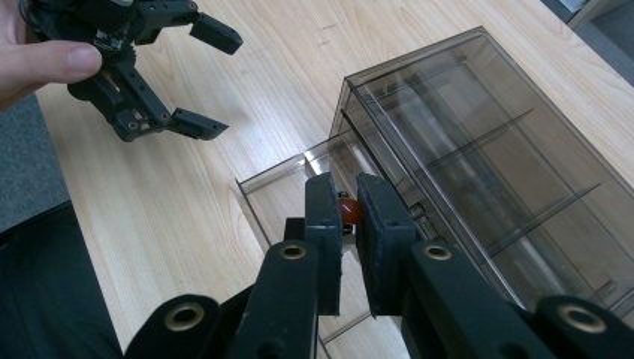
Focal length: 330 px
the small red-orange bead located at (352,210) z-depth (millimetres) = 95
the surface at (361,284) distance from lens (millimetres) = 279
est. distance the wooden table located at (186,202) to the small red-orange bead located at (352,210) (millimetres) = 239
